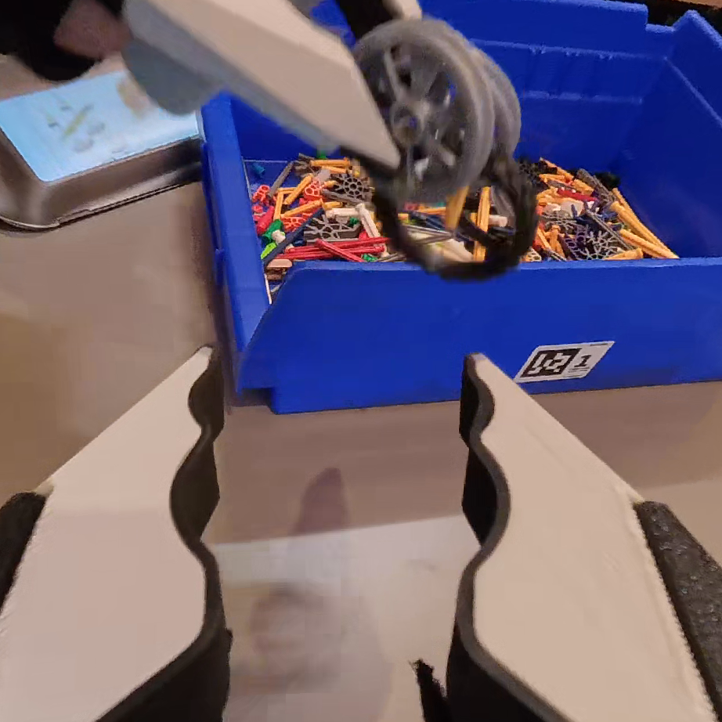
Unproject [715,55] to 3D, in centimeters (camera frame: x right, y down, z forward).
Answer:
(20.0, -16.9, 38.6)

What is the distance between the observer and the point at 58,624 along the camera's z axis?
0.226 feet

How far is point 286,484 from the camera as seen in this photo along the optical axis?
0.266m

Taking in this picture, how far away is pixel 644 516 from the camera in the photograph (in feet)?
0.291

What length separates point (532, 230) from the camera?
0.152m

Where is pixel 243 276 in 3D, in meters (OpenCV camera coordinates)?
(-0.050, -0.033, 0.267)

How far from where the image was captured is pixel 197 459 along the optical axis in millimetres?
98

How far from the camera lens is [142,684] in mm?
62

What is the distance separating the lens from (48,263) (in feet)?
1.043

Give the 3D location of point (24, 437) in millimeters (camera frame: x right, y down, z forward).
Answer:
(-140, 34, 255)

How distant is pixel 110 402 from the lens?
0.275m

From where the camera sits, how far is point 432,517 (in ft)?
0.885
